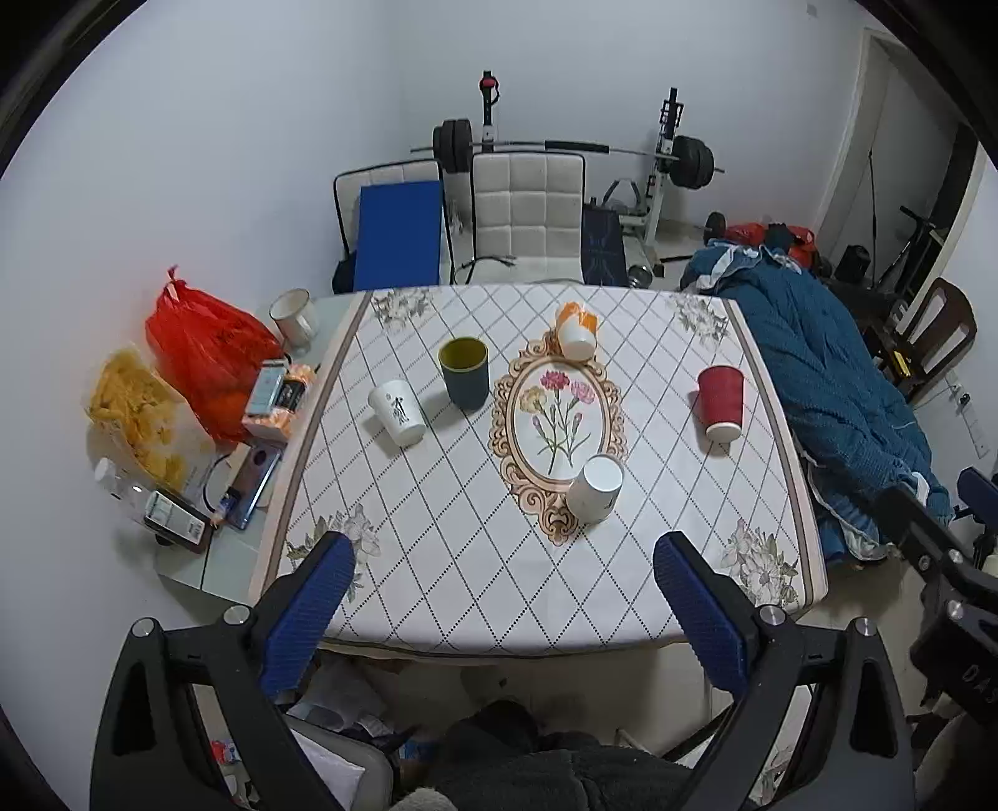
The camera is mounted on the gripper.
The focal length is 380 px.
In pixel coordinates, is x of the red ribbed cup near (720, 402) minus x of the grey mug positive or negative? positive
Which side of the red ribbed cup near (720, 402), left or right in the camera view, faces away from the grey mug? right
Which side of the orange-and-white cup near (576, 330), left or right from the camera's view, can a gripper come in from sideways with no risk of bumping the white printed cup near (397, 412)? right
